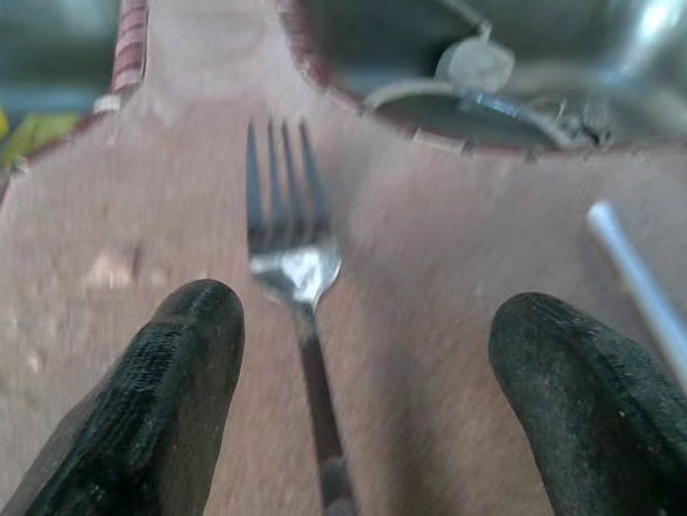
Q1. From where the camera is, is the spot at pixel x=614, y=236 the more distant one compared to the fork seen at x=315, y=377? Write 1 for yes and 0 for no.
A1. 1

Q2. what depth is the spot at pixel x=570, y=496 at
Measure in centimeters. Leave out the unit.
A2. 7.6

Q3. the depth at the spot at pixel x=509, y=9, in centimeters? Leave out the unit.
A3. 48.6

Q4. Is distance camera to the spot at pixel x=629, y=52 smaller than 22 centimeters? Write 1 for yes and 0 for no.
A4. 0

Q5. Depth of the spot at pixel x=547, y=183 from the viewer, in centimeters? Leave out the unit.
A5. 16.9

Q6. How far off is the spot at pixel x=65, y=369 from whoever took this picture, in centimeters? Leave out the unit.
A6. 11.4

